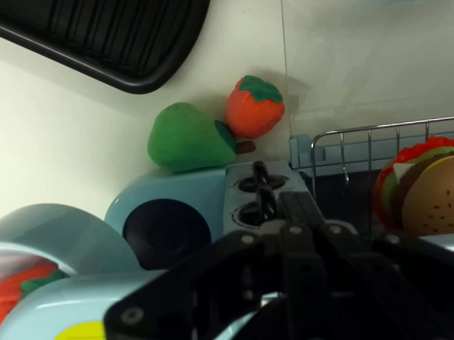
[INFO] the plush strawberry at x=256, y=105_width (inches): 2
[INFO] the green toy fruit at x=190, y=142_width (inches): 3
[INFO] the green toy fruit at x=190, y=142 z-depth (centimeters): 30
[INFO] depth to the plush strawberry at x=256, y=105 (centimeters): 30
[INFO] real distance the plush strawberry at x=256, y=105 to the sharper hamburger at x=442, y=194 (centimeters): 15
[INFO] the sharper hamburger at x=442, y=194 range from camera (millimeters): 208
